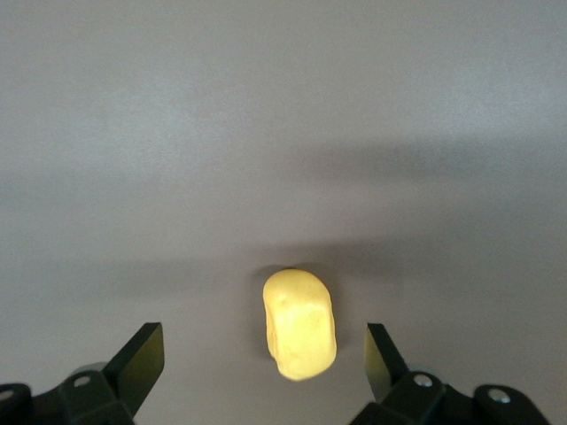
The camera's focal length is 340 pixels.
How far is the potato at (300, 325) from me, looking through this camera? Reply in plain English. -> The distance between the lens and the potato at (300, 325) is 23.0 cm.
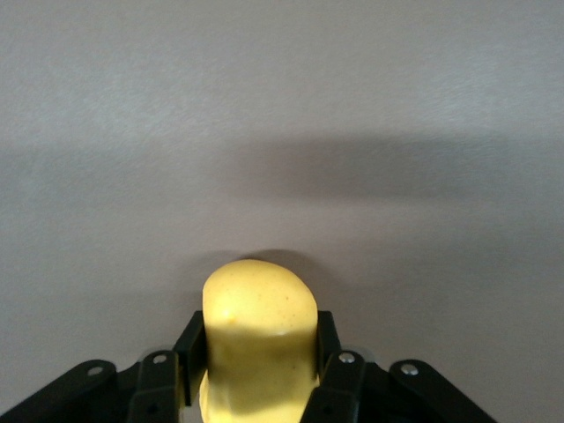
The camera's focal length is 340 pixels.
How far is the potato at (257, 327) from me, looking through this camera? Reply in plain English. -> The distance between the lens and the potato at (257, 327) is 12.9 cm.
